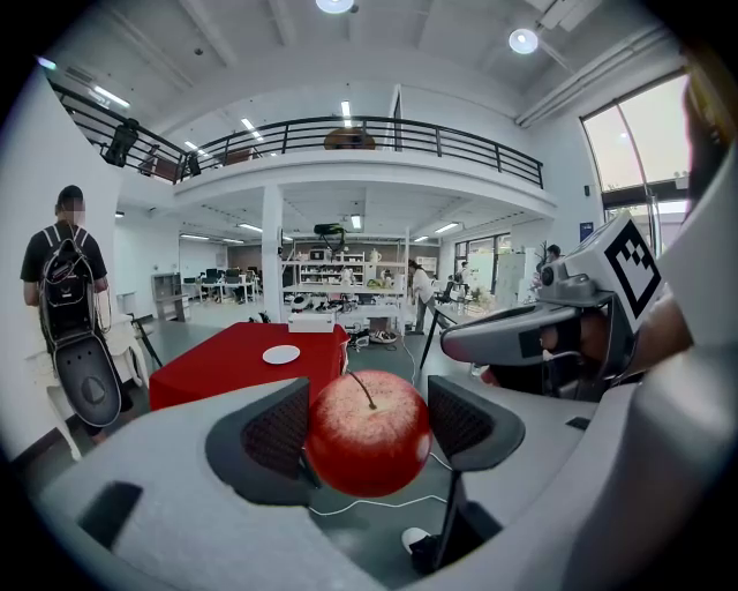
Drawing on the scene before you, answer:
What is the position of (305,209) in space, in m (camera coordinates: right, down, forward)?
(-1.699, -2.239, 4.226)

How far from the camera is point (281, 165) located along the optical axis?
6.975 ft

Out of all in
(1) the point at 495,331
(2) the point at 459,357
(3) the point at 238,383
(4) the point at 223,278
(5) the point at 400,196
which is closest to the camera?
(1) the point at 495,331

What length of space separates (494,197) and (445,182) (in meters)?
0.955

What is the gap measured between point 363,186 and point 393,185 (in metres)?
0.467

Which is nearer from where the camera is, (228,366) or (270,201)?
(228,366)

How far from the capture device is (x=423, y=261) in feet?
20.612

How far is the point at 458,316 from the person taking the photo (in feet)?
4.394

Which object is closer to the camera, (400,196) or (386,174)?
(386,174)

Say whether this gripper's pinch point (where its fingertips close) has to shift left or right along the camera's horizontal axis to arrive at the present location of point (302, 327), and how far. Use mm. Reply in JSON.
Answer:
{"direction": "left", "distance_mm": 371}

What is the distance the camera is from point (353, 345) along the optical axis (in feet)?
7.609

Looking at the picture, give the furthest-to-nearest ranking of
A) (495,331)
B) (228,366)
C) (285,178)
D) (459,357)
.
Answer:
(285,178) > (228,366) > (459,357) > (495,331)

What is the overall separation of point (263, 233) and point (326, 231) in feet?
3.309

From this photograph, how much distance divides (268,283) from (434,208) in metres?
4.063

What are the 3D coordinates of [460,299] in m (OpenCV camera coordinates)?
(0.869, 0.058, 1.536)

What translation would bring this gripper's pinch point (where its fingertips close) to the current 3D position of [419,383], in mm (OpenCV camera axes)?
(493, 848, 1475)

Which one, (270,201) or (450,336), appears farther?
(270,201)

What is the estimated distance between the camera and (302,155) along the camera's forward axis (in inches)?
82.02

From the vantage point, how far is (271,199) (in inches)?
89.50

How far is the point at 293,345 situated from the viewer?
76.5cm

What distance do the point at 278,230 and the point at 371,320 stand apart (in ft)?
7.105

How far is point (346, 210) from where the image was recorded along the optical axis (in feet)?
14.617

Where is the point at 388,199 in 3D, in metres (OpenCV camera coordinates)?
(0.424, -2.091, 3.566)

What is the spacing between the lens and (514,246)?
3.650 metres

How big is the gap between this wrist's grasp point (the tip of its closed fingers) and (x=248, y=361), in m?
0.722

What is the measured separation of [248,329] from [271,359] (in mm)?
445

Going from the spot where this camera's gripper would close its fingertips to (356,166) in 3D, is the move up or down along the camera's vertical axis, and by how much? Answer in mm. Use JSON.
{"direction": "up", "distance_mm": 1927}
